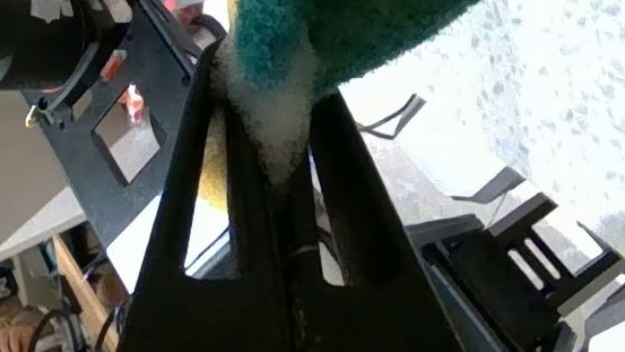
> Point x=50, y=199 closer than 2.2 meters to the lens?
yes
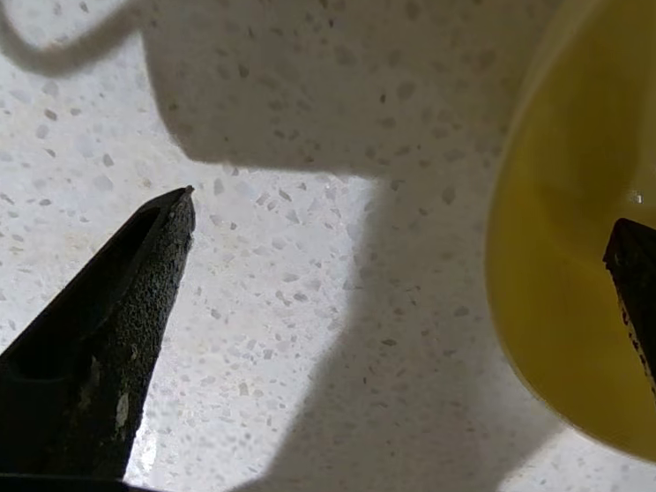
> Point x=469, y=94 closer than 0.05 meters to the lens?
no
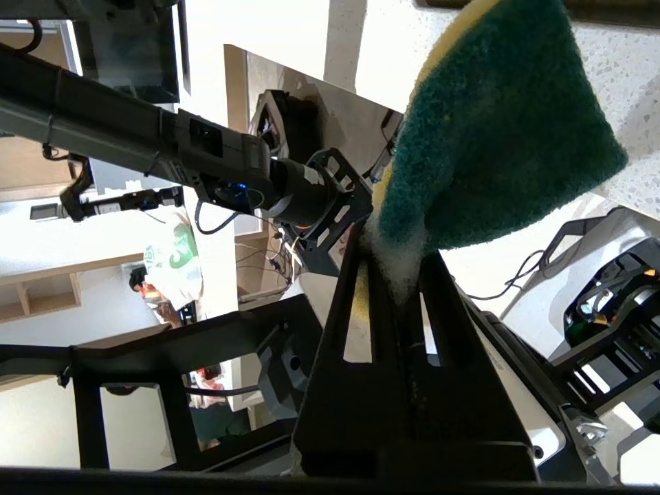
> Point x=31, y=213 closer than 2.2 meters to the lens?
no
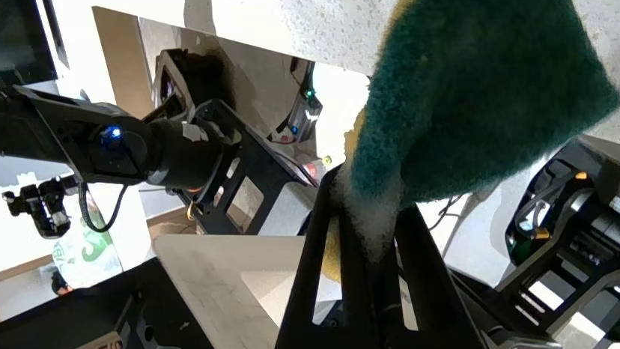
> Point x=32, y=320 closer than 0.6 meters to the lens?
yes
